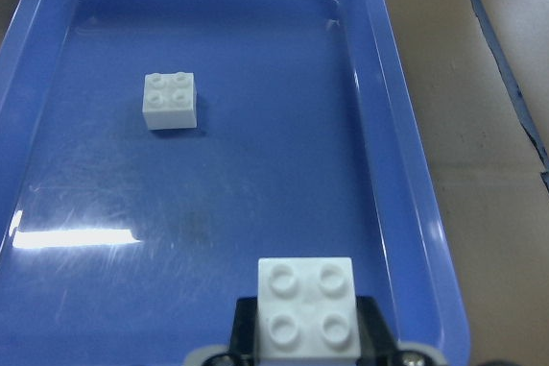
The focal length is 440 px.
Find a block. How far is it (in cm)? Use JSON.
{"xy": [307, 322], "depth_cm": 13.7}
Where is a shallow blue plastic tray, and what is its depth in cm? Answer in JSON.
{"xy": [118, 236], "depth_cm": 25.5}
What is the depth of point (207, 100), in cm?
31.3
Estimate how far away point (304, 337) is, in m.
0.13
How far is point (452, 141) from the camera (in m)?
0.30
